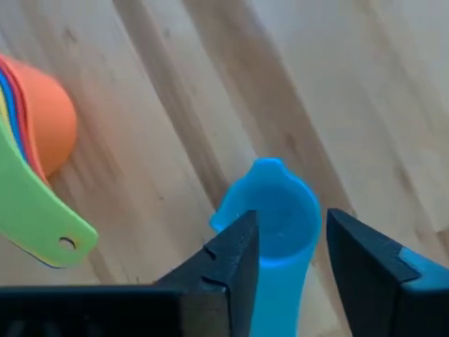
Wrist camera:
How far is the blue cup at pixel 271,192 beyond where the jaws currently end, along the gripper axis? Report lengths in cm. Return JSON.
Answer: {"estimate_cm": 7.5}
